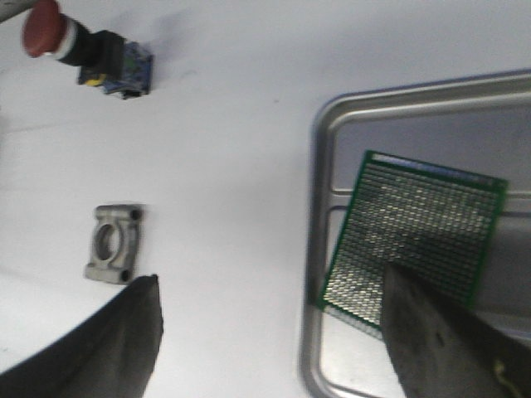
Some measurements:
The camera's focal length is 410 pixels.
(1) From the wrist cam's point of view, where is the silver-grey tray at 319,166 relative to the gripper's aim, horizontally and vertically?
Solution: Right: 2.5 cm, up: 0.9 cm
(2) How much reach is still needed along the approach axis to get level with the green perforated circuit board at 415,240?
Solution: 6.1 cm
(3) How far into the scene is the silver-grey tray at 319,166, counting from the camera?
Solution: 20.7 cm
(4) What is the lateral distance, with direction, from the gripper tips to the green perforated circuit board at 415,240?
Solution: Right: 6.2 cm
